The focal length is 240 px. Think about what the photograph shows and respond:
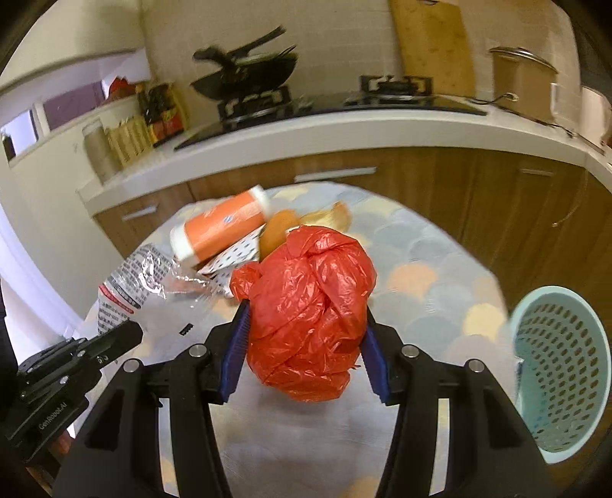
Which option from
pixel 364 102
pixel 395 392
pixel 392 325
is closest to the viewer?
pixel 395 392

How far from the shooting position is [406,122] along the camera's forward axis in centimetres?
32.1

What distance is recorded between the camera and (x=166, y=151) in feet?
1.707

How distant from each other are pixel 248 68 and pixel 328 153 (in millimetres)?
305

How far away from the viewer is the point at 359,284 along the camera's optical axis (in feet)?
0.333

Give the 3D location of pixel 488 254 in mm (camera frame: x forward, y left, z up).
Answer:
(513, -513, -16)

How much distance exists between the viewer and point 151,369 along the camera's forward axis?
0.065 m

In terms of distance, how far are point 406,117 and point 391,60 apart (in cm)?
61.6

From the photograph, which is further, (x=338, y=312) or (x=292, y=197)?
(x=292, y=197)

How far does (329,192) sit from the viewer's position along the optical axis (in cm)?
36.9

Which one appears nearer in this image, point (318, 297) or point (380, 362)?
point (380, 362)

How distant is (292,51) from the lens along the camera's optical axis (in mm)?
657

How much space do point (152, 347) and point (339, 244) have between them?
0.252m

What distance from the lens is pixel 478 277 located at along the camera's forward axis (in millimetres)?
211

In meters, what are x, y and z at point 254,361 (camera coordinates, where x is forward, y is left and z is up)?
(0.103, 0.024, -0.055)

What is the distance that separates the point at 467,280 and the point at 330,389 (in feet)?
0.668

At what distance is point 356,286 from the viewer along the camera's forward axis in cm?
10.0

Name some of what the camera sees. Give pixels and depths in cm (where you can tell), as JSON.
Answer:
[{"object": "orange cup", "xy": [220, 230], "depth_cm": 23.7}, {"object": "knotted red plastic bag", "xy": [306, 307], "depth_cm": 9.7}, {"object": "pale perforated basket", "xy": [559, 368]}, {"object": "desk", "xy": [440, 276], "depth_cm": 22.4}]
